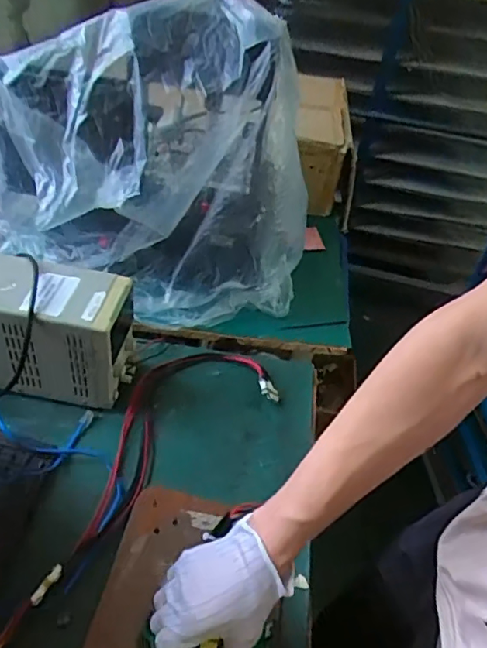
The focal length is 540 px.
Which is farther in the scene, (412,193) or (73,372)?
(412,193)

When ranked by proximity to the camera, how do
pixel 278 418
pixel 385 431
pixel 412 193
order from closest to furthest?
pixel 385 431 → pixel 278 418 → pixel 412 193

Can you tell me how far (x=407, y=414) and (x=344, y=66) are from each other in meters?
1.582

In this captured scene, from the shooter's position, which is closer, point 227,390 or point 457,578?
point 457,578

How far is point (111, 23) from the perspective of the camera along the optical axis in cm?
71.7

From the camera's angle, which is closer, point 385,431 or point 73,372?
point 385,431

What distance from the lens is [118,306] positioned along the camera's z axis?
2.213 ft

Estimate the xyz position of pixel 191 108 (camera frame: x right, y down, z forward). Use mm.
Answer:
(-85, -349, 887)

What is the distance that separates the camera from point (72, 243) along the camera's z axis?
901mm

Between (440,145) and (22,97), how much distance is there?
151.7cm

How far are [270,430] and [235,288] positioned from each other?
0.751 feet

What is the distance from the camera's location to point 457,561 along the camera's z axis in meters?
0.504

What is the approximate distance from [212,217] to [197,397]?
0.864 ft

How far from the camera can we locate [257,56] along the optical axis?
0.698m

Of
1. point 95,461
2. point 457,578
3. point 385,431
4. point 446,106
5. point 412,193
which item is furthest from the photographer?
point 412,193

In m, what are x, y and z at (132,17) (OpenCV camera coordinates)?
(-0.141, -0.389, 0.694)

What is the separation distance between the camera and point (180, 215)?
0.836 meters

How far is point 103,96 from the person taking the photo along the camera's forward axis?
0.699 metres

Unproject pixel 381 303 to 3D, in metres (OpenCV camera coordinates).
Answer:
(0.502, -0.075, 2.000)

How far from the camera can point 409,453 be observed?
1.431 ft

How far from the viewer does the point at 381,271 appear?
79.13 inches

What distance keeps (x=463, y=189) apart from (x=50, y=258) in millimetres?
1525

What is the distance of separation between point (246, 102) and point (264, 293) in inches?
11.44
